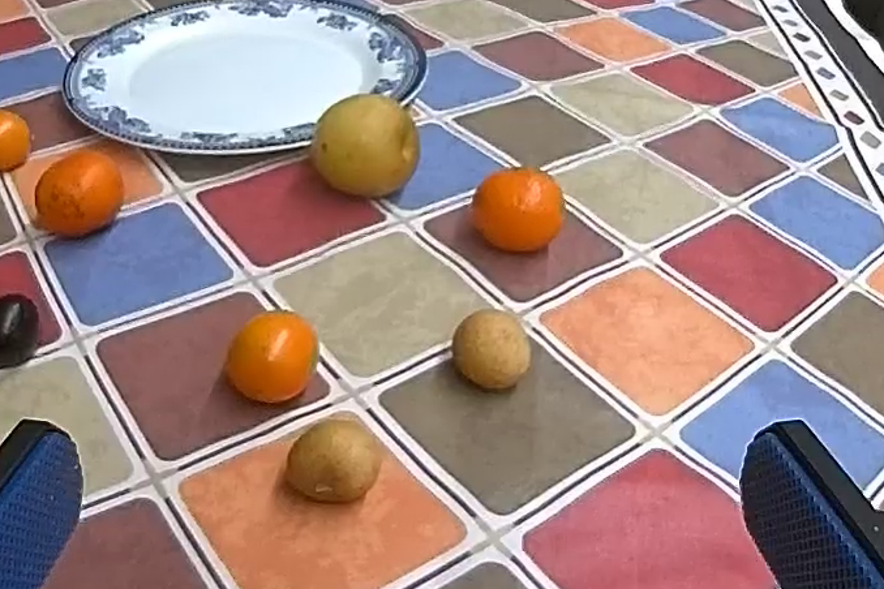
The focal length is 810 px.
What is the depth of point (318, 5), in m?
0.554
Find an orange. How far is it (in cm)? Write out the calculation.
Location: (519, 210)
Endpoints: (472, 210), (563, 210)
Size in pixels = 563 - 472 = 91 px
Physical size ≈ 3.9 cm
Distance = focal length · physical size / size in pixels = 810 · 3.9 / 91 = 34.7 cm
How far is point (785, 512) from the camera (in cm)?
9.3
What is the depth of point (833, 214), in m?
0.393
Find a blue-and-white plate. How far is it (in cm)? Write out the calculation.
Location: (230, 74)
Endpoints: (65, 81), (425, 67)
Size in pixels = √((425 - 65)² + (81 - 67)²) = 360 px
Physical size ≈ 21.5 cm
Distance = focal length · physical size / size in pixels = 810 · 21.5 / 360 = 48.4 cm
